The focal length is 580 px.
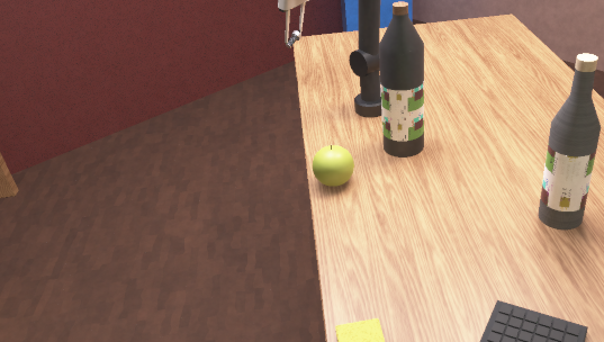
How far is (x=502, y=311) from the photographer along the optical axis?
818 mm

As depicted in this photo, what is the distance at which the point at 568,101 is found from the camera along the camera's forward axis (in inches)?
34.44

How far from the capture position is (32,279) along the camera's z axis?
2.50 metres

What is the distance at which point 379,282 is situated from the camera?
3.025 ft

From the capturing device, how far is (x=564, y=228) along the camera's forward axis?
96.8 cm

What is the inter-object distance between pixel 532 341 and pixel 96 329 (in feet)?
6.01

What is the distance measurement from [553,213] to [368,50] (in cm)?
55.9

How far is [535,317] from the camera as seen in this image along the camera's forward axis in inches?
31.45

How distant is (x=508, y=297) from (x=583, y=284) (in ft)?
0.40

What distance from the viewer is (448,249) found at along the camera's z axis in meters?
0.97

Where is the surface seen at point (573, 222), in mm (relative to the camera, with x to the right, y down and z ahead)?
(465, 87, 960)

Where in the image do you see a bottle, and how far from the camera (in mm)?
(402,86), 1132 mm

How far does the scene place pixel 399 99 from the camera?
1.15 metres

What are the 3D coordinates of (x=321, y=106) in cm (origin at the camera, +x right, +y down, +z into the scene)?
(5.0, -16.1, 146.0)
